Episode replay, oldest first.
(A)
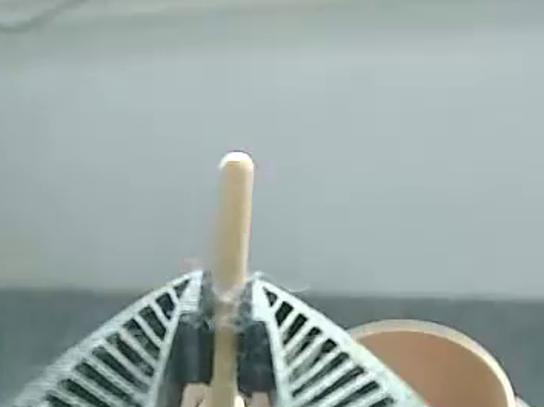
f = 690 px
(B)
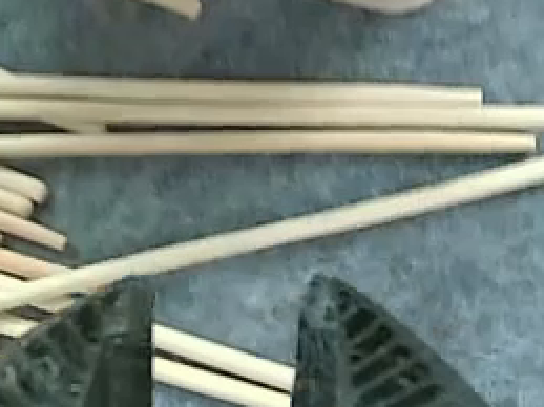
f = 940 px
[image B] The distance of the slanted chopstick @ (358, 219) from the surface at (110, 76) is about 0.079 metres.
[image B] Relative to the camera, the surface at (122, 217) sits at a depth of 0.257 metres.
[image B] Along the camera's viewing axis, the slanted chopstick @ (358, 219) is 0.244 metres out.
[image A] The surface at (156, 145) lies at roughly 0.532 metres from the camera.
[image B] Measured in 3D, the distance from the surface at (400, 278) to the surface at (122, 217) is 0.075 metres.
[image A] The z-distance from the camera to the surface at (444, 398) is 0.261 metres.
